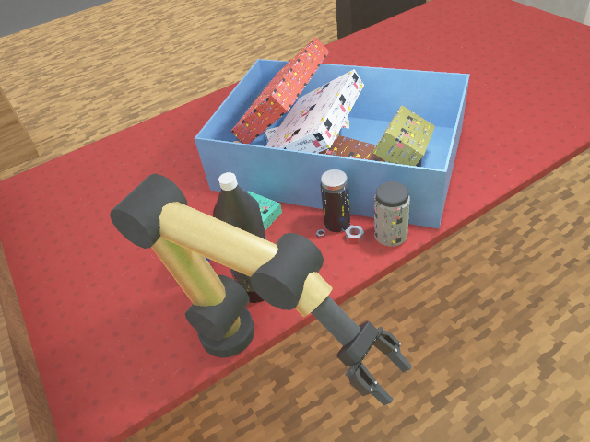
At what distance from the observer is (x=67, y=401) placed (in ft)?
3.125

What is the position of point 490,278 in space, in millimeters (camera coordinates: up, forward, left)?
(-238, 2064, -808)

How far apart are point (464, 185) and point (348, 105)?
355 millimetres

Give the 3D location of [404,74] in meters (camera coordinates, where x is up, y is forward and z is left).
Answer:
(0.395, 1.345, -0.294)

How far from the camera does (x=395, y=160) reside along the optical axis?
3.725ft

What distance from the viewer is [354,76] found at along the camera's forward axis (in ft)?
4.444

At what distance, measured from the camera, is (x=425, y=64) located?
5.499ft

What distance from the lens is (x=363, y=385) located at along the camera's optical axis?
757mm

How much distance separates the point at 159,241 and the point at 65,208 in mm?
676

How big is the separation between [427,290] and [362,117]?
892 millimetres

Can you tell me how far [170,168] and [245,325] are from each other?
631mm

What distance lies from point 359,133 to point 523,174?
44.8 centimetres

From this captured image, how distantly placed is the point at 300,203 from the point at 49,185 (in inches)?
29.36

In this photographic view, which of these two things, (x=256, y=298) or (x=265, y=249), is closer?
(x=265, y=249)

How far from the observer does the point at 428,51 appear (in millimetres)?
1740

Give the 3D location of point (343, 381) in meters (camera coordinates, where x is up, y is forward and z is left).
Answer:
(-0.585, 1.820, -0.176)

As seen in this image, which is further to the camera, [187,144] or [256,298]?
[187,144]

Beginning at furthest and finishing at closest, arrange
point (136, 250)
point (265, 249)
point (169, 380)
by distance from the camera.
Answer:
point (136, 250), point (169, 380), point (265, 249)

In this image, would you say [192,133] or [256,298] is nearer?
[256,298]

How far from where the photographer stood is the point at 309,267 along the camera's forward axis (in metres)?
0.782

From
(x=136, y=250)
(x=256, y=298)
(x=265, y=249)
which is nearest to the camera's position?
(x=265, y=249)

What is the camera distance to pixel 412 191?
1101mm

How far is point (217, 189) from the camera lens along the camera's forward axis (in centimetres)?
133.2
